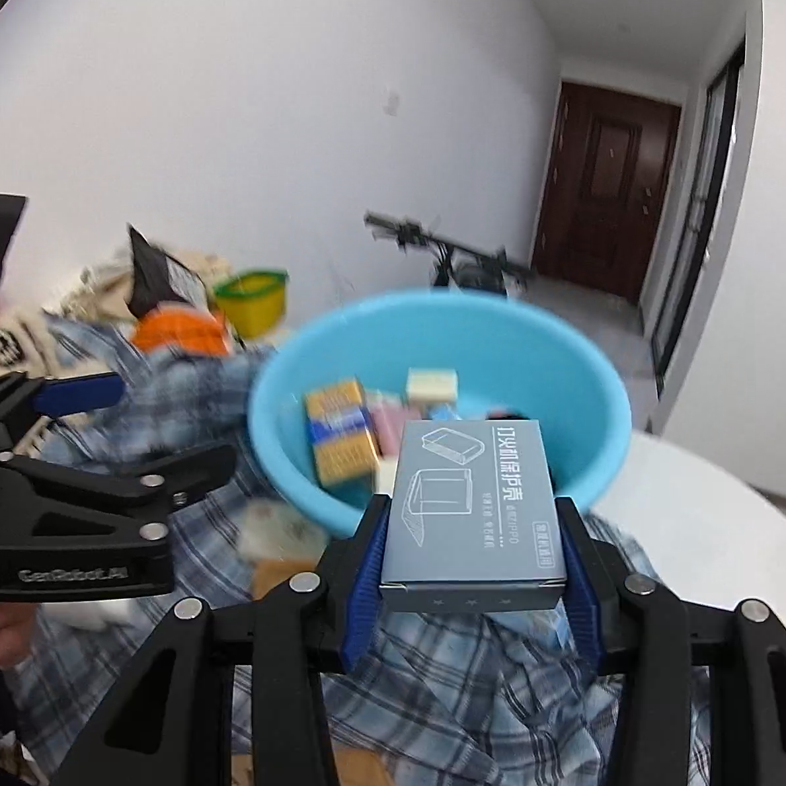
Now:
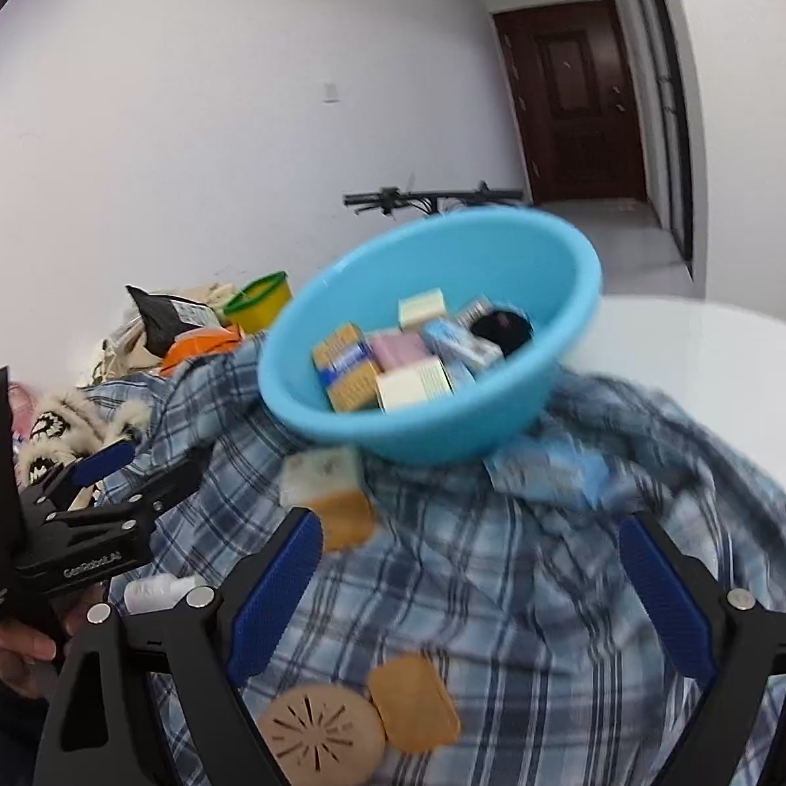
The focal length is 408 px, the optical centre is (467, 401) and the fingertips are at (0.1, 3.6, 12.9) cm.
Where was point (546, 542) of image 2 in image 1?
[507, 667]
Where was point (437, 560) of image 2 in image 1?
[399, 661]
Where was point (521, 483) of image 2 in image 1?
[496, 608]
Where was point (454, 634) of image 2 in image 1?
[409, 738]
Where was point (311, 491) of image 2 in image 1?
[273, 548]
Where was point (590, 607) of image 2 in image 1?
[541, 737]
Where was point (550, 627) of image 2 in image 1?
[501, 747]
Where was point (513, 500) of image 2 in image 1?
[483, 620]
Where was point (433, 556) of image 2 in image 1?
[395, 656]
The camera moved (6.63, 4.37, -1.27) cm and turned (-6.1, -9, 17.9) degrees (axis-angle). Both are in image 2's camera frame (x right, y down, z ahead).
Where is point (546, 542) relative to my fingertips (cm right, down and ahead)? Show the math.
In image 1: (507, 667)
Lens distortion: too large to triangulate
Depth by eye ≈ 26.3 cm
Right of the camera ≈ 5.4 cm
Down from the camera ≈ 9.6 cm
Offset = (right, down, depth) − fingertips = (5.4, 9.6, 26.3) − (0.1, 3.6, 12.9) = (5.3, 6.0, 13.4) cm
Between the fingers? no
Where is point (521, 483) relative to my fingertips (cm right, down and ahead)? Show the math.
In image 1: (496, 608)
Lens distortion: too large to triangulate
Depth by eye ≈ 28.7 cm
Right of the camera ≈ 3.9 cm
Down from the camera ≈ 5.9 cm
Offset = (right, down, depth) − fingertips = (3.9, 5.9, 28.7) − (0.1, 3.6, 12.9) = (3.8, 2.3, 15.8) cm
Between the fingers? no
